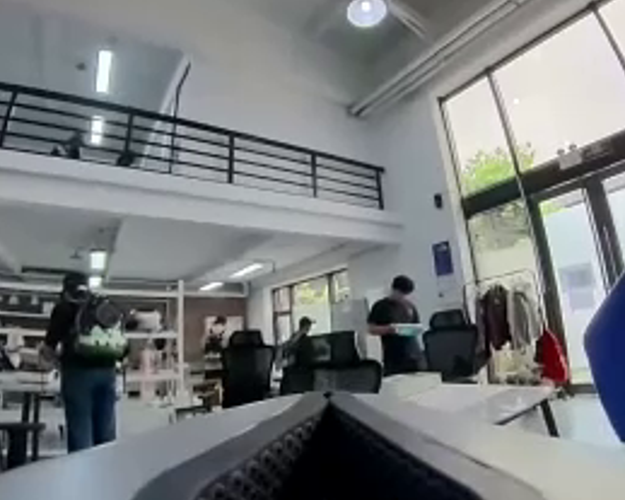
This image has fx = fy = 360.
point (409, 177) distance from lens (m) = 5.69
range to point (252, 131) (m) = 5.09
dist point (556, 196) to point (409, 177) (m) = 2.29
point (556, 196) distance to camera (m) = 4.04
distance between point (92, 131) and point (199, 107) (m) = 1.49
